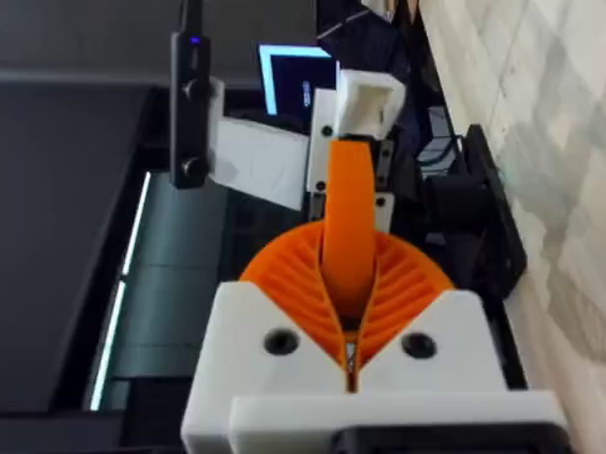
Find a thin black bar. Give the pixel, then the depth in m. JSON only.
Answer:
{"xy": [190, 102], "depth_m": 0.369}

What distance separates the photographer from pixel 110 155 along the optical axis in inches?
121.64

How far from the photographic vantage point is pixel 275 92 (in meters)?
2.034

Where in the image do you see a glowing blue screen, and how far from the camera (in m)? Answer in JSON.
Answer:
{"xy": [299, 76], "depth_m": 1.971}

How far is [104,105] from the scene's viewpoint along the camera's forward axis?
3.410m

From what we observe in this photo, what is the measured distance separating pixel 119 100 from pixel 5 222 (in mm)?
1225

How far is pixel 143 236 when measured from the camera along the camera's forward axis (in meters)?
3.476

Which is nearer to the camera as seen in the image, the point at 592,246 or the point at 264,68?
the point at 592,246

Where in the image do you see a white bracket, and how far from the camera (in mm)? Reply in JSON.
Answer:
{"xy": [361, 102], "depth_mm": 272}

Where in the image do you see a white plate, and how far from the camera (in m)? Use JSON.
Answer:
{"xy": [258, 160], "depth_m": 0.370}

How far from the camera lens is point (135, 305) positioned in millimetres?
3113

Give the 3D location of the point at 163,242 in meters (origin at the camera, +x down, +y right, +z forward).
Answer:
(0.114, -1.006, 3.437)

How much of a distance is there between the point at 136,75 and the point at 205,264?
1512mm

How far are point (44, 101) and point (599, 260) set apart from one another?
3.793 meters

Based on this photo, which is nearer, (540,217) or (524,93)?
(540,217)

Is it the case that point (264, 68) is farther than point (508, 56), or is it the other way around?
point (264, 68)

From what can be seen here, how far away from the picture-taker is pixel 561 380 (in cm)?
34.0

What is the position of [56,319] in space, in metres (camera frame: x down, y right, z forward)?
(0.449, -1.189, 2.332)

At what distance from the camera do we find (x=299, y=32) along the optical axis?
130.63 inches

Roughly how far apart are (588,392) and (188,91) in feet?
1.189

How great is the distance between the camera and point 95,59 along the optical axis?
347.2 centimetres
